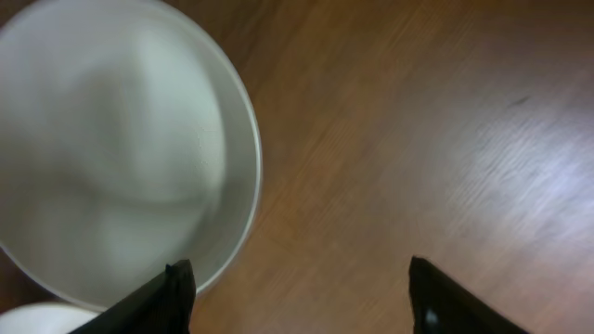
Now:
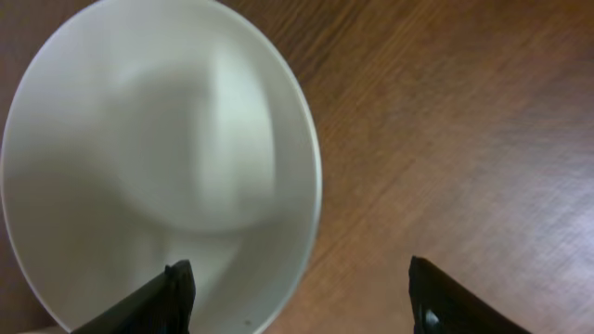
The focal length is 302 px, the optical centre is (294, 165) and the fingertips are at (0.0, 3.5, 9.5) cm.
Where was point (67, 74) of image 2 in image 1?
[10, 77]
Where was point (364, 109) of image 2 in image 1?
[291, 85]
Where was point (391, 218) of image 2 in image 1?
[321, 168]
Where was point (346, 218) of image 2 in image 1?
[287, 172]
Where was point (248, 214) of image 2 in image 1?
[201, 187]
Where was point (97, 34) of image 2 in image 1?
[35, 39]
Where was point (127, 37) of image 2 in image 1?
[65, 38]
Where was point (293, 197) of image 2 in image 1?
[240, 168]
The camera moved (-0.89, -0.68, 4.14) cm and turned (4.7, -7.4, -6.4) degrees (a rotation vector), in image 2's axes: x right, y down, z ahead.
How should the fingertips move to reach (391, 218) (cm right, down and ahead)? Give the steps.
Match in image 1: (321, 168)
Lens distortion: small
Without the rotation = (321, 168) rotated by (-4.7, 7.4, 6.4) degrees = (359, 198)
Disparity in x = 359 - 391 = -32 px
Pixels from centre = 359 - 294 = 65 px
Depth = (focal length * move right - pixels from centre * move ahead) / disparity = (302 * (-0.89) - 65 * 4.14) / (-32) = (-268.78 - 269.1) / (-32) = -537.88 / (-32) = 16.8 cm
Right of the camera = (x - centre x) * depth / focal length = (391 - 294) * 16.8 / 302 = 5.4 cm
Down from the camera = (y - centre y) * depth / focal length = (218 - 165) * 16.8 / 302 = 2.9 cm
Offset = (right, down, depth) - fingertips = (5.4, 2.9, 16.8) - (0.0, 3.5, 9.5) = (5.4, -0.6, 7.3) cm
Between the fingers? no
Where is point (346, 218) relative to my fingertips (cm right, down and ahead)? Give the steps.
Match in image 1: (287, 172)
Lens distortion: small
Without the rotation = (287, 172) rotated by (-4.7, 7.4, 6.4) degrees = (324, 198)
Disparity in x = 324 - 346 = -22 px
Pixels from centre = 324 - 294 = 30 px
Depth = (focal length * move right - pixels from centre * move ahead) / disparity = (302 * (-0.89) - 30 * 4.14) / (-22) = (-268.78 - 124.2) / (-22) = -392.98 / (-22) = 17.9 cm
Right of the camera = (x - centre x) * depth / focal length = (346 - 294) * 17.9 / 302 = 3.1 cm
Down from the camera = (y - centre y) * depth / focal length = (218 - 165) * 17.9 / 302 = 3.1 cm
Offset = (right, down, depth) - fingertips = (3.1, 3.1, 17.9) - (0.0, 3.5, 9.5) = (3.1, -0.4, 8.4) cm
Between the fingers? no
